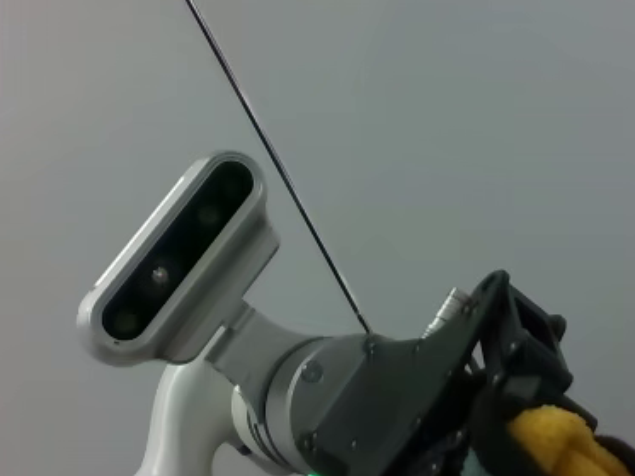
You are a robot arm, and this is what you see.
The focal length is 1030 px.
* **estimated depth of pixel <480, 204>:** 78.6 cm
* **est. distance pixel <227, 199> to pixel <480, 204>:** 48.2 cm
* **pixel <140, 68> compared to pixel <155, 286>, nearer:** Pixel <155, 286>
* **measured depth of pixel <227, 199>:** 33.0 cm
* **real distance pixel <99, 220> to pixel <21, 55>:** 14.9 cm
